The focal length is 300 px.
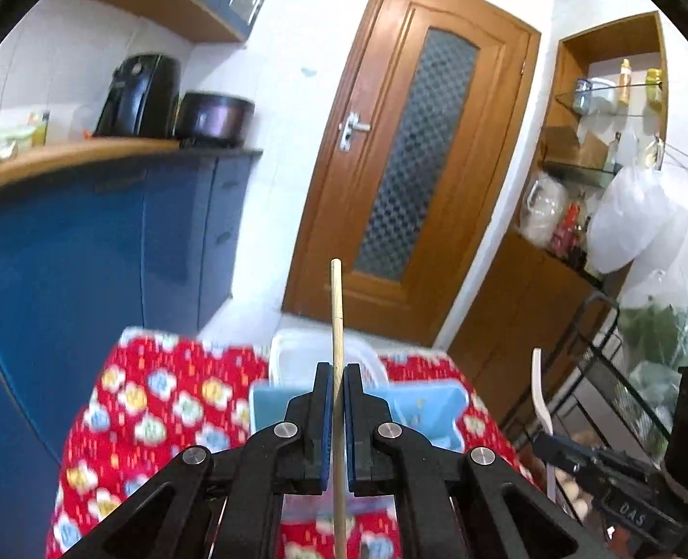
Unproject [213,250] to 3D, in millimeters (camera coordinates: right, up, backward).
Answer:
(-533, 122, -1129)

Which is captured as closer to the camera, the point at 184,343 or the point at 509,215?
the point at 184,343

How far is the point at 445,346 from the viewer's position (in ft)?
5.07

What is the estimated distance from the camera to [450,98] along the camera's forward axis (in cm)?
110.9

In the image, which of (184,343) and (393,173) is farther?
(393,173)

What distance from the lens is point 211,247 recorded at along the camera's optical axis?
3.600 ft

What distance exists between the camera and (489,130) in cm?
115.1

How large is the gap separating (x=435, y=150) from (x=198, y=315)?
1.26m

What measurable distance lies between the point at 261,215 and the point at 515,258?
3.843 ft

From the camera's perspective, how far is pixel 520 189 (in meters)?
1.18

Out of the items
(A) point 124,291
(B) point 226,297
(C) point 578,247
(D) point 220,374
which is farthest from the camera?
(B) point 226,297

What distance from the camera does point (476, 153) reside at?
1203 millimetres

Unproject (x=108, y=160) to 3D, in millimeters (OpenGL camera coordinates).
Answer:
(-431, 226, -384)

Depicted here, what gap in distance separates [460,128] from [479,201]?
0.36 m

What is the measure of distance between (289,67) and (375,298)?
1.21 m

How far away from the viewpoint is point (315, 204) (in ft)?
4.33

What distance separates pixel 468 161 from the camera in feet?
4.01

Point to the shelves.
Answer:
(587, 173)
